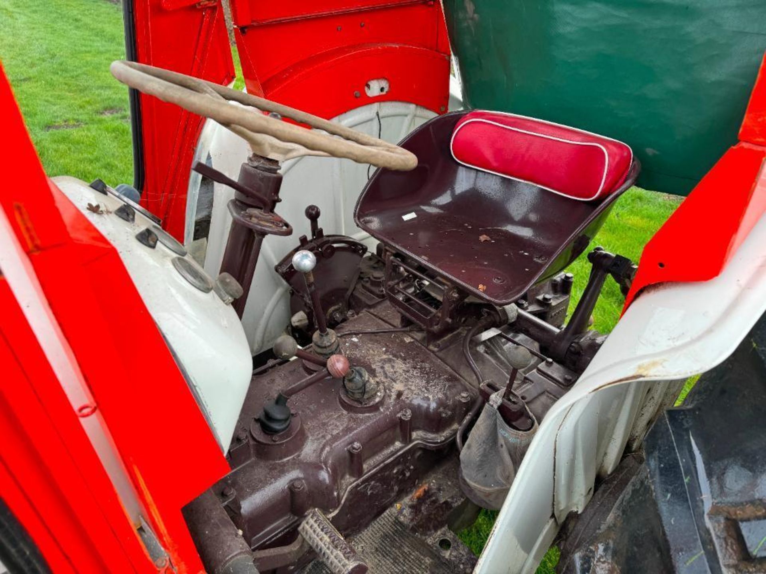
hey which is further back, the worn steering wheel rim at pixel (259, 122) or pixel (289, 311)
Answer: Pixel (289, 311)
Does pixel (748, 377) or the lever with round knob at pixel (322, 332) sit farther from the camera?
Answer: The lever with round knob at pixel (322, 332)
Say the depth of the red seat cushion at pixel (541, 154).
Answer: ~1.55 meters
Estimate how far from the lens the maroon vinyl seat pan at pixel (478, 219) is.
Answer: ~1.69 meters
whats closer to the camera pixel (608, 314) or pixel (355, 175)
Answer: Pixel (355, 175)
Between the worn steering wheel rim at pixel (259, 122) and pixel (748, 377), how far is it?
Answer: ~0.68 meters
